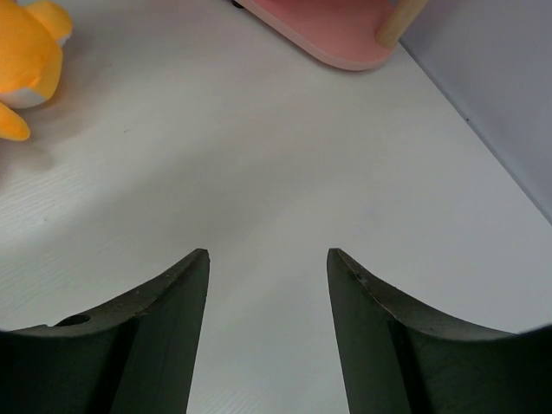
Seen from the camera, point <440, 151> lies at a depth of 0.474 metres.
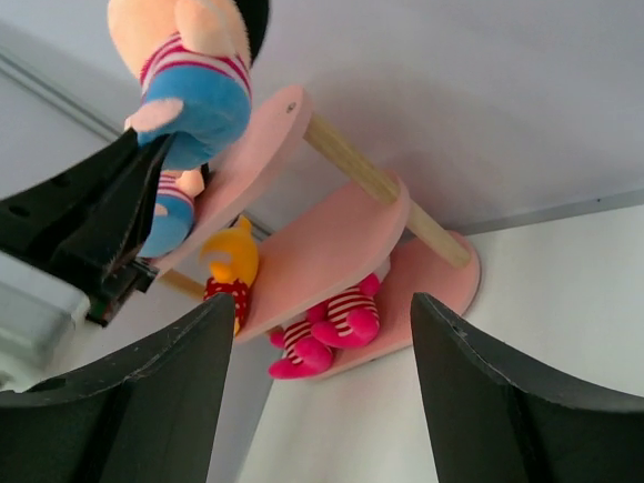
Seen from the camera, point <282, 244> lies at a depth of 0.686 metres.
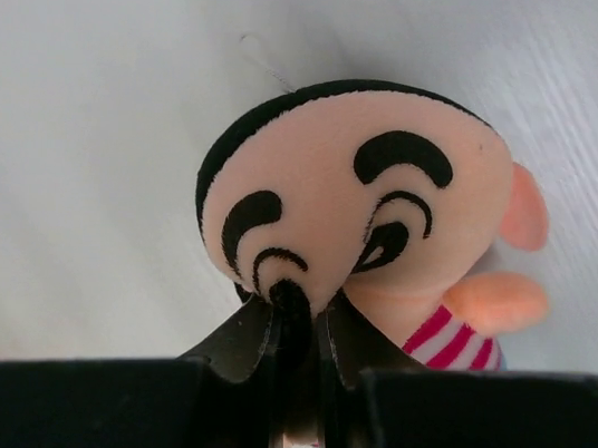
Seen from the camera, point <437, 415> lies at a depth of 0.032 metres.
